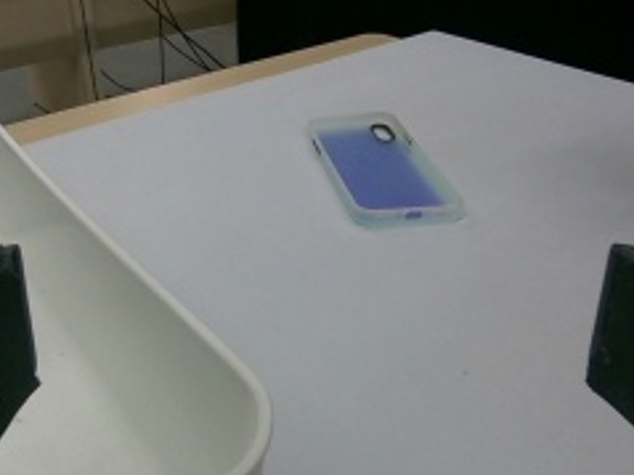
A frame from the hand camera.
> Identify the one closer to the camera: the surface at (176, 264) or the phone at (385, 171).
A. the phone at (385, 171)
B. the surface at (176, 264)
B. the surface at (176, 264)
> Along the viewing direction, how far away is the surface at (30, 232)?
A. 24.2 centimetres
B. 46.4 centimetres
A. 24.2 centimetres
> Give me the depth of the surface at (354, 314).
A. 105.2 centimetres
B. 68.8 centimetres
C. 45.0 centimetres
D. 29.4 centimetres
D. 29.4 centimetres
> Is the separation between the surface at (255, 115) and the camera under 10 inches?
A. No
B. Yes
A. No
